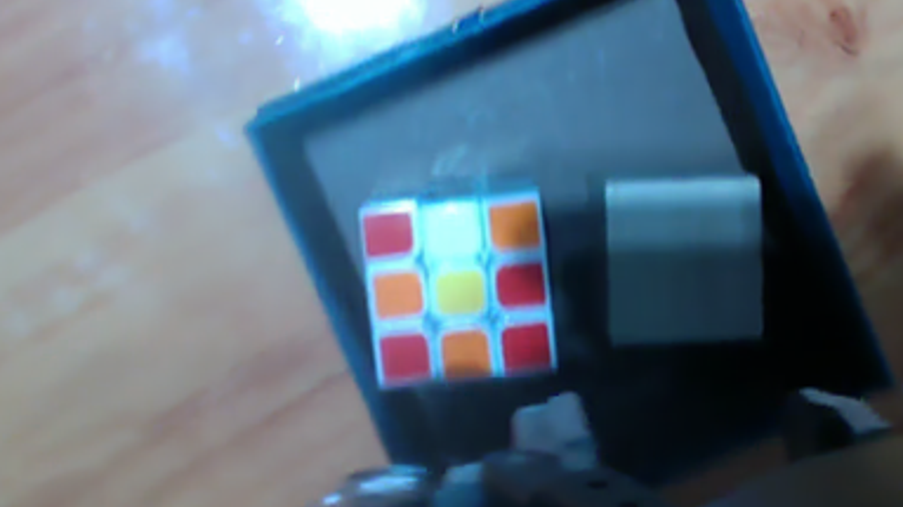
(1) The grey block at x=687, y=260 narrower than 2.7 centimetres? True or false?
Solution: False.
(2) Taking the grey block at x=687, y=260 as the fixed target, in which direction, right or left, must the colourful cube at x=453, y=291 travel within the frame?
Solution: Right.
